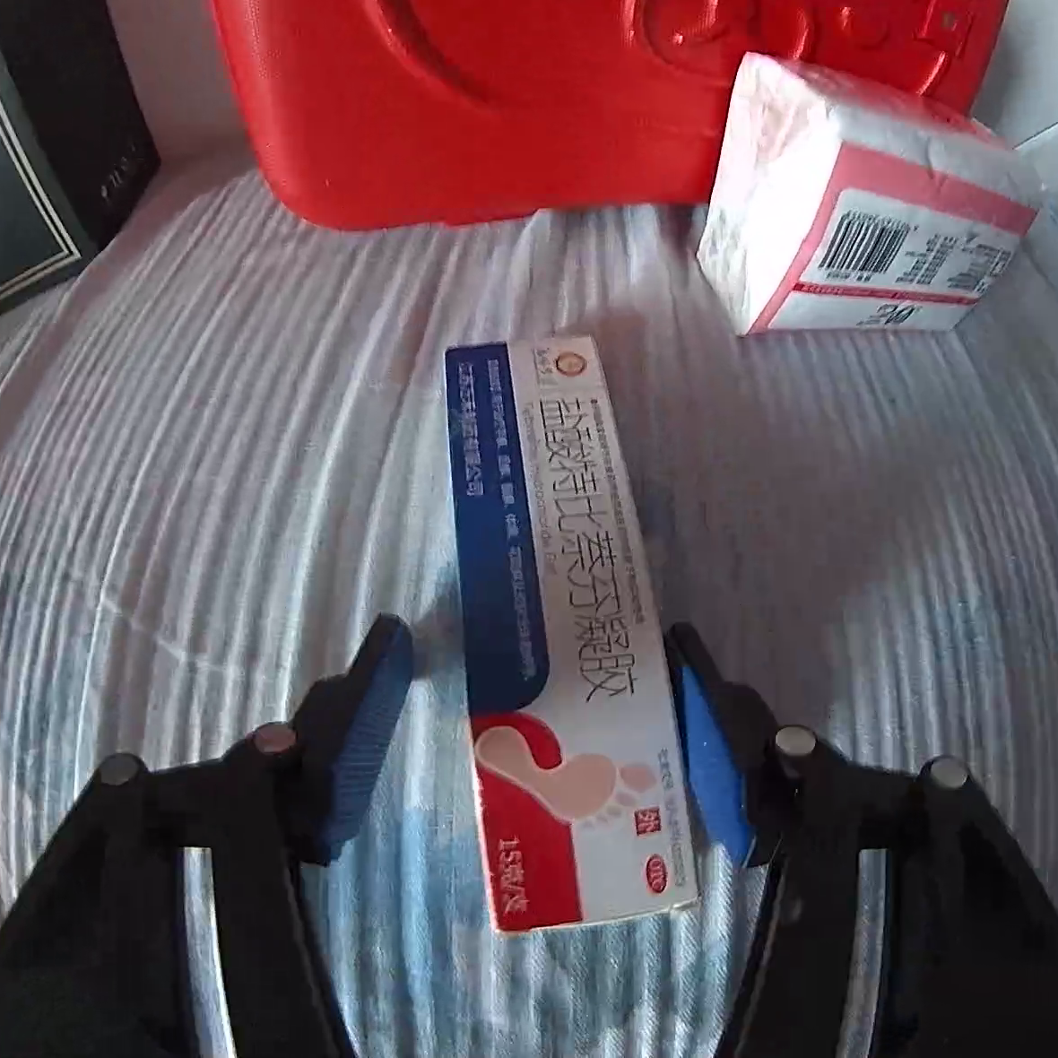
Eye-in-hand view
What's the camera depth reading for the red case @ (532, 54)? Roughly 11.1 cm
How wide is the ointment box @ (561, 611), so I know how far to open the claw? Roughly 4.1 cm
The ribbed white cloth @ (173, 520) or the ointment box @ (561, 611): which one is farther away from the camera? The ribbed white cloth
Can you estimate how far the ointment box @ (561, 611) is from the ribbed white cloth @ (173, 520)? Roughly 11.7 cm
